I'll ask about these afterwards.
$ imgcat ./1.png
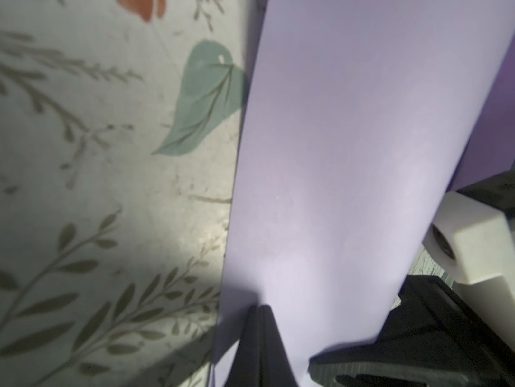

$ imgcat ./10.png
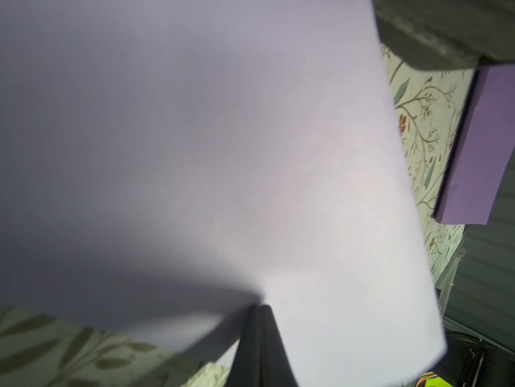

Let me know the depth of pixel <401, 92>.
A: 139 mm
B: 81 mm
A
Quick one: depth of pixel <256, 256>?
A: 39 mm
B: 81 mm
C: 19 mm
B
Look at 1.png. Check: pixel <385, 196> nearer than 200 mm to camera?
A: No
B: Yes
B
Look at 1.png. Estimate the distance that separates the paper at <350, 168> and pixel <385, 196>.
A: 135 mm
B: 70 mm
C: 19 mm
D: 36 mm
C
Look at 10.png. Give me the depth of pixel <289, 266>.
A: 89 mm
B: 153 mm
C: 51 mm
A
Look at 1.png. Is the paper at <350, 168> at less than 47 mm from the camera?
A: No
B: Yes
A
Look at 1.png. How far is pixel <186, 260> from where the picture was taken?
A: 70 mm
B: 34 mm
A
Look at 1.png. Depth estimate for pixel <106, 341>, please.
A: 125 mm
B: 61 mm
B
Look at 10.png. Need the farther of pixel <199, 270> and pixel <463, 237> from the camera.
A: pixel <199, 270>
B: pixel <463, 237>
B
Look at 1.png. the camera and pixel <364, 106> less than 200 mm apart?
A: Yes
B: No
A
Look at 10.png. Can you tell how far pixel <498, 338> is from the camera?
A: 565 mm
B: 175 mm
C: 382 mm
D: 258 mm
A
